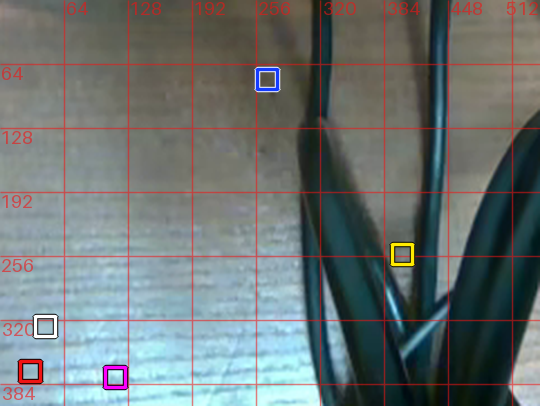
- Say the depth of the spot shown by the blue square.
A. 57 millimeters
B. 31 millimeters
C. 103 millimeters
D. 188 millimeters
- D.
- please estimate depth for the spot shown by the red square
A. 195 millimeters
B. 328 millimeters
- A.
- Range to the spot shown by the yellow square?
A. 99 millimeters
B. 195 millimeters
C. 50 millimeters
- B.
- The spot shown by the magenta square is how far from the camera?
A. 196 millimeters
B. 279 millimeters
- A.
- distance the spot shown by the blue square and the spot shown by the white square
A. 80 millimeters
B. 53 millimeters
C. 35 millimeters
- A.
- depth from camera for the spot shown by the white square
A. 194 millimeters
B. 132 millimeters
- A.
